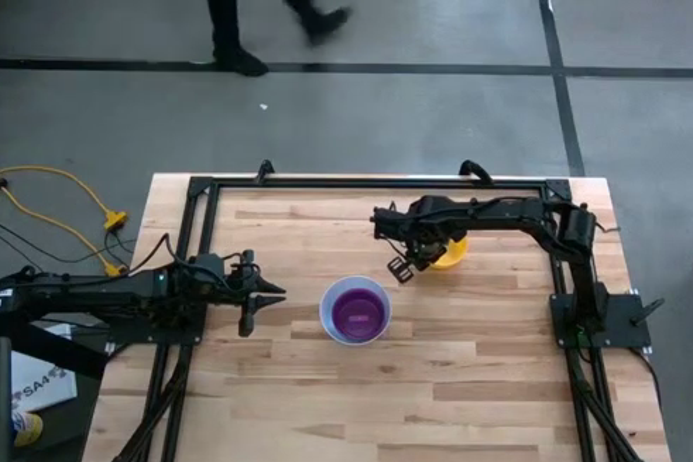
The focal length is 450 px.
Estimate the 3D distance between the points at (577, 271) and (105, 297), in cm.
86.4
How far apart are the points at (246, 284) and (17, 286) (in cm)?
39.8
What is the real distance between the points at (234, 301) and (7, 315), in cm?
38.1
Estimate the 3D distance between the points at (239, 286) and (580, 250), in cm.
61.9
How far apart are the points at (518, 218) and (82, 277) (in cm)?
77.0
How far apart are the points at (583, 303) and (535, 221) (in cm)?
28.8
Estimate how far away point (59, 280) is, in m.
0.790
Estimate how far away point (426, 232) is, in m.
0.814
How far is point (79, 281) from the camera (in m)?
0.803
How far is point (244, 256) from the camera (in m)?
0.962
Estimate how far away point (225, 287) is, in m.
0.908
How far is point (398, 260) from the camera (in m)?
0.982
